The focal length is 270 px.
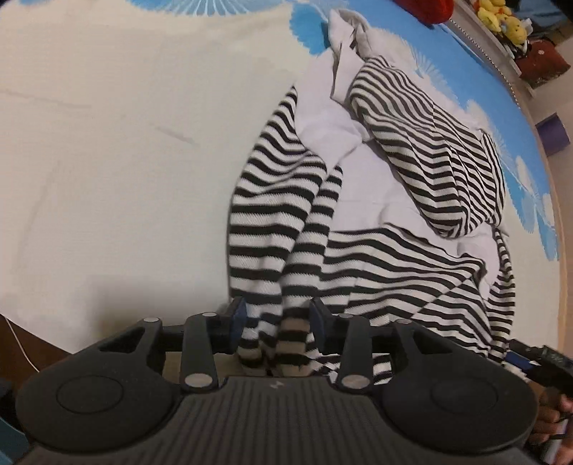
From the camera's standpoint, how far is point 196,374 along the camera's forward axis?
0.205 feet

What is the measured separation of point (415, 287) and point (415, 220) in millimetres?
83

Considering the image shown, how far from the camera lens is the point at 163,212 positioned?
0.670 ft

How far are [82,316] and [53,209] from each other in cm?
9.6

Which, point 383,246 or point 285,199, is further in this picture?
point 383,246

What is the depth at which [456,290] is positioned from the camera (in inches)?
11.50

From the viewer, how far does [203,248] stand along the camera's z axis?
0.688 feet

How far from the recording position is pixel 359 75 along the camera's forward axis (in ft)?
0.912

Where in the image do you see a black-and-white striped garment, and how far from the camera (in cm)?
(394, 258), 26.0 cm

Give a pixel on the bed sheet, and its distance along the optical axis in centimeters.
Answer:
(125, 142), 20.2 centimeters

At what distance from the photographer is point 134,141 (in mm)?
205

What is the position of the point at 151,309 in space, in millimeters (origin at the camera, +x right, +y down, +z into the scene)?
(-100, 54, 186)

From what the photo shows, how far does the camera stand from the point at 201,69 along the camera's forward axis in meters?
0.243

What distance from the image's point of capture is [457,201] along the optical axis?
269 millimetres

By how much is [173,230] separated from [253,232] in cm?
6.6

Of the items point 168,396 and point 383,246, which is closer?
point 168,396

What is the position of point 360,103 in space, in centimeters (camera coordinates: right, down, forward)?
(9.2, -15.6, 26.6)

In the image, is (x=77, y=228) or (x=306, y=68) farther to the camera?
(x=306, y=68)

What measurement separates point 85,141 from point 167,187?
0.333ft
